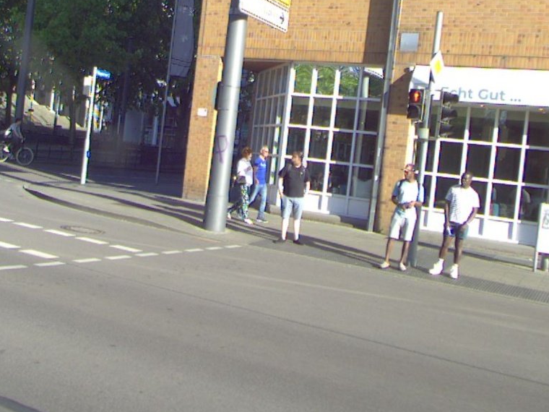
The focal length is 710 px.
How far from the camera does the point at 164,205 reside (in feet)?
57.8

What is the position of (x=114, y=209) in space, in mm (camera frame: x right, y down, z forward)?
(-3563, 73, 15565)

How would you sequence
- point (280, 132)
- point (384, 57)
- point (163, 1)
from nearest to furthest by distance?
point (384, 57) → point (280, 132) → point (163, 1)

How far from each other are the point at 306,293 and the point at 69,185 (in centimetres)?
1374

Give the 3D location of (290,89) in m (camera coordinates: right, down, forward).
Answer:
(0.37, -2.92, 18.58)

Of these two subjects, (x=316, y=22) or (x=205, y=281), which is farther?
(x=316, y=22)

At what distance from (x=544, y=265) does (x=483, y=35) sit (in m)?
5.11

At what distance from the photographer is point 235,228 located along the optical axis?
15506 millimetres

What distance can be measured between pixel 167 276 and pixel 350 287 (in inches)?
109

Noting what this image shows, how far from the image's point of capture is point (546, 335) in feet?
29.1

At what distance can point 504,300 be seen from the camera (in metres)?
11.3

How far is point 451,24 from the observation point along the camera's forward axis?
16598 mm

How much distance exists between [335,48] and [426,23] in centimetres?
229

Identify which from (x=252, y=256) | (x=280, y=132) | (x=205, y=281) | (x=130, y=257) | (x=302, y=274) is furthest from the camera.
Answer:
(x=280, y=132)

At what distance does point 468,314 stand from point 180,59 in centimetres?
1889

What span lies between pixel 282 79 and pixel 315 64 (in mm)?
1339

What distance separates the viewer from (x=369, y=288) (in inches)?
416

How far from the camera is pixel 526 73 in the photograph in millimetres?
15905

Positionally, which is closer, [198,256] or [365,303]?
[365,303]

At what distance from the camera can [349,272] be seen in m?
12.0

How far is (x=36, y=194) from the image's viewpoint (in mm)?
17378

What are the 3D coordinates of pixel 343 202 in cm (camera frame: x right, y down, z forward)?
(167, -9, 1810)

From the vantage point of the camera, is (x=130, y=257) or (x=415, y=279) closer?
(x=130, y=257)
